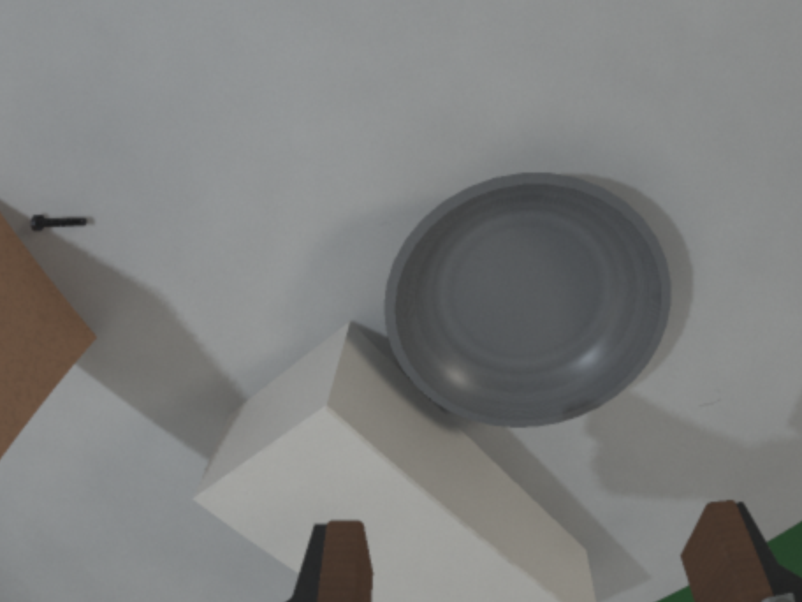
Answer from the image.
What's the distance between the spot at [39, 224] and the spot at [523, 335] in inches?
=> 6.4 inches
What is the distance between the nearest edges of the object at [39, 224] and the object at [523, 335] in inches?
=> 4.0 inches
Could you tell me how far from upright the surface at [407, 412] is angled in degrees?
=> 0 deg
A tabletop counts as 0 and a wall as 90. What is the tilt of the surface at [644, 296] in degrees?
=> 51 deg
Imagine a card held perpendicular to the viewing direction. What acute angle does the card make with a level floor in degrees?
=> 29 deg
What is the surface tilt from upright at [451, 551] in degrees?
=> 90 deg
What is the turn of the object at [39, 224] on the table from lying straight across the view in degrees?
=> 2 deg
